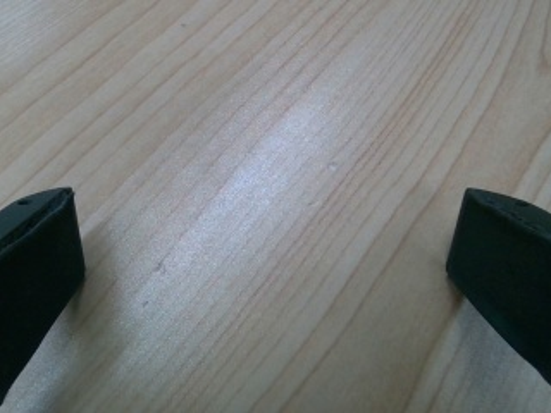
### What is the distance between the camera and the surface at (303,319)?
It's about 9.4 centimetres away.

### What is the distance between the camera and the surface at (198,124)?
It's about 11.2 centimetres away.

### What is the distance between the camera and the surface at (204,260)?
It's about 9.7 centimetres away.

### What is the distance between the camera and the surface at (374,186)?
It's about 11.0 centimetres away.

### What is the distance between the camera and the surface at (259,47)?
It's about 12.6 centimetres away.

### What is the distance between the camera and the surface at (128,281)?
It's about 9.2 centimetres away.

